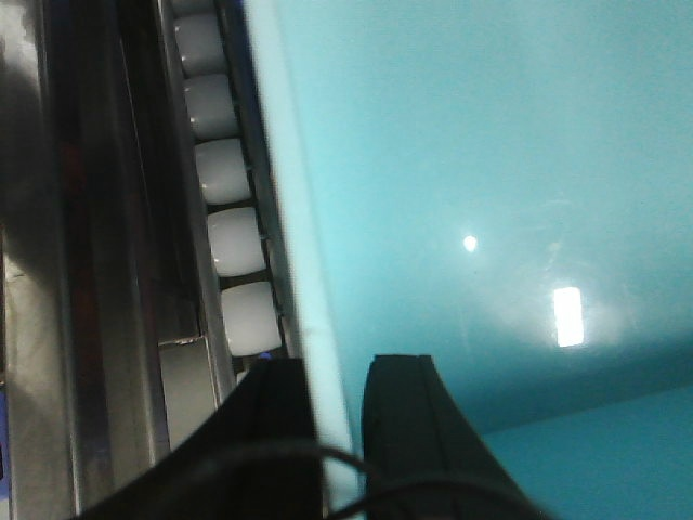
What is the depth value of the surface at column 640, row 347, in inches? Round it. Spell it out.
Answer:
Eight inches.
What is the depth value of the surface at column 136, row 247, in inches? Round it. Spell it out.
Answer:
Nine inches.
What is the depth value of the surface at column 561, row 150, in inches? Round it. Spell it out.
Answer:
Eight inches.
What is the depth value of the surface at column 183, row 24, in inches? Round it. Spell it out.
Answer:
Eleven inches.
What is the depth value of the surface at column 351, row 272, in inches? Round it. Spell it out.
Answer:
Eight inches.
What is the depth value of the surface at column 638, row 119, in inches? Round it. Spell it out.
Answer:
Eight inches.
